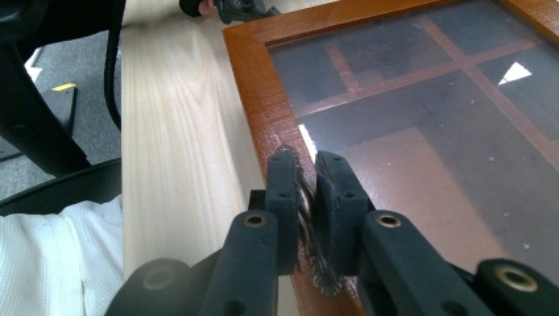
depth order pixel (393, 46) vs pixel (447, 238) - farther = pixel (393, 46)
foreground pick, pixel (471, 166) vs pixel (111, 37) = pixel (471, 166)
Euclidean pixel (471, 166)–pixel (447, 238) (centimetres) = 4.9
pixel (58, 123) depth estimate (centimetres) = 37.6
